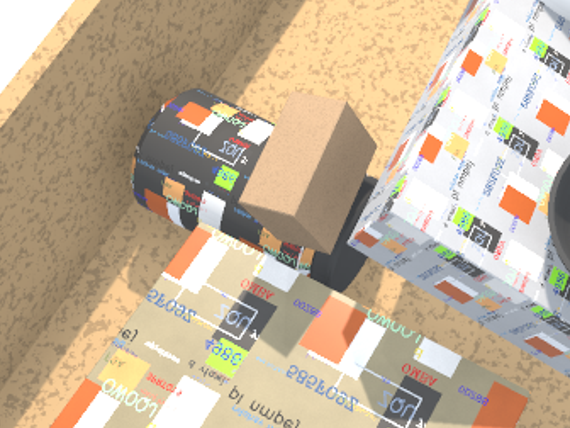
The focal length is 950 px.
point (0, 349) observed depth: 60.9 centimeters
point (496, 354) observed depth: 59.2 centimeters
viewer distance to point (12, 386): 63.2 centimeters
